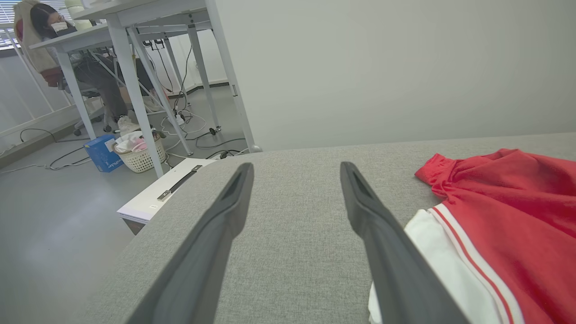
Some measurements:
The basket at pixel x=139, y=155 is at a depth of 47.6 inches.
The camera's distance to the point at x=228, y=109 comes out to 82.7 inches.
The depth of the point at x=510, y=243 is 7.8 inches.
